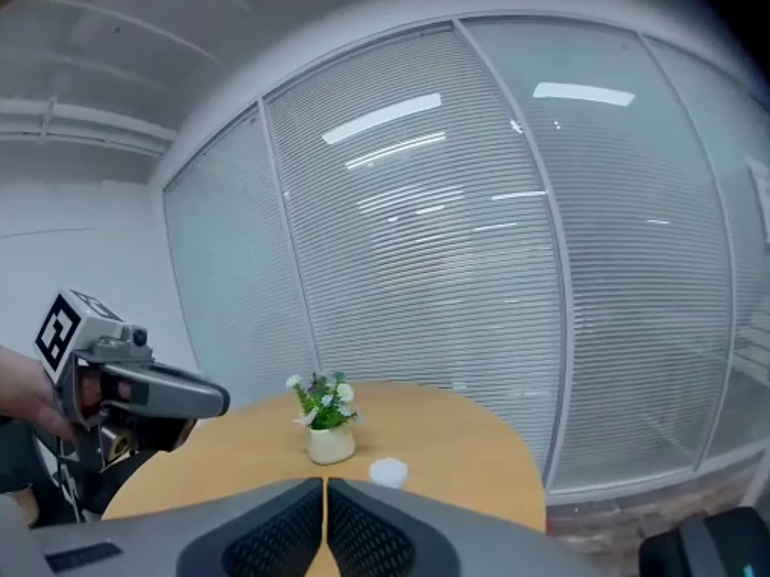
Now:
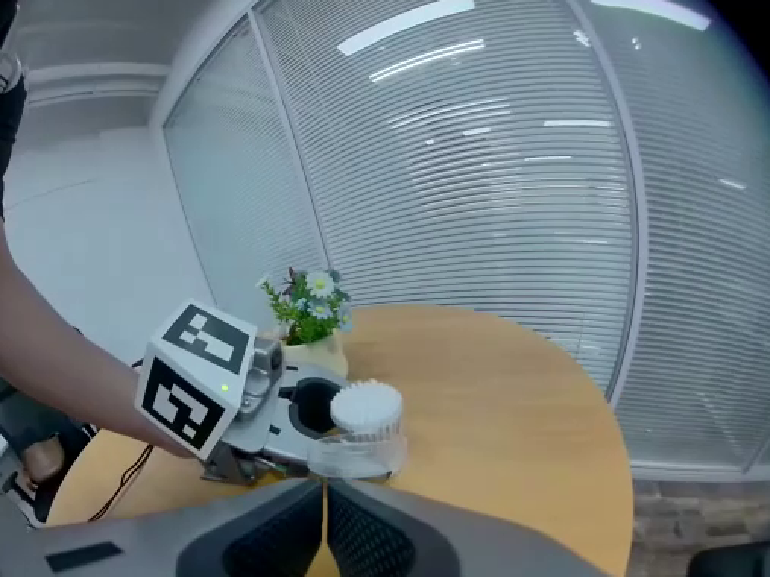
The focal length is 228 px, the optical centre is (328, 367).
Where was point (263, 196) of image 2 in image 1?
[257, 278]
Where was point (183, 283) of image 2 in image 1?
[167, 344]
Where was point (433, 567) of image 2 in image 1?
on the gripper
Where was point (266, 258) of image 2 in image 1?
[255, 328]
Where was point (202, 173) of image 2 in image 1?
[199, 245]
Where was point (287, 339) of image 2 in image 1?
[314, 424]
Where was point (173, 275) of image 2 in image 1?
[160, 336]
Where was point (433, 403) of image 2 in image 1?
[419, 465]
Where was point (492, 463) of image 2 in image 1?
[459, 497]
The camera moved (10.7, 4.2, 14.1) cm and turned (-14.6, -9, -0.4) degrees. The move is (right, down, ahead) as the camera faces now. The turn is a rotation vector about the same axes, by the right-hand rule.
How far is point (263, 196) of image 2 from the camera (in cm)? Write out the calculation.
In image 1: (257, 278)
Lens distortion: too large to triangulate
Estimated depth ≈ 94.9 cm
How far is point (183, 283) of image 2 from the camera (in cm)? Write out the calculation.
In image 1: (167, 344)
Lens distortion: too large to triangulate
Estimated depth ≈ 148.9 cm
